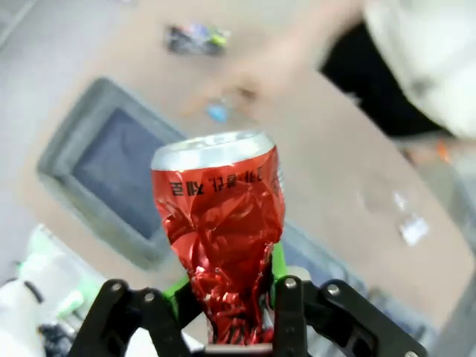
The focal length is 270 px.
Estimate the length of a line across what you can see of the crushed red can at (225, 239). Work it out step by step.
True size: about 4.4 cm
Edge pixels: (172, 247), (281, 232)
Size in the image = sqrt((281 - 172)^2 + (247 - 232)^2) = 110 px
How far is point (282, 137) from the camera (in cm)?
52.0
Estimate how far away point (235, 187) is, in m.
0.093
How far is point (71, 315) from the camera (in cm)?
55.6
